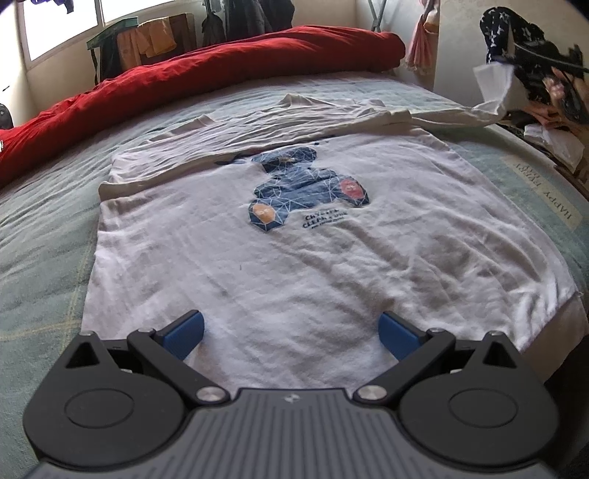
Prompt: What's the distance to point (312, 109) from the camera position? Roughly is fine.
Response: 382 mm

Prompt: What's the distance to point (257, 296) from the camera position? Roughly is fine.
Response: 165 mm

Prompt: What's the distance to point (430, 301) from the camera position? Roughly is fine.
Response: 155 mm

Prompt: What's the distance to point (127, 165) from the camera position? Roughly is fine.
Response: 296 mm

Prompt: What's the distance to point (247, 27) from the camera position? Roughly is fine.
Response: 1092 mm

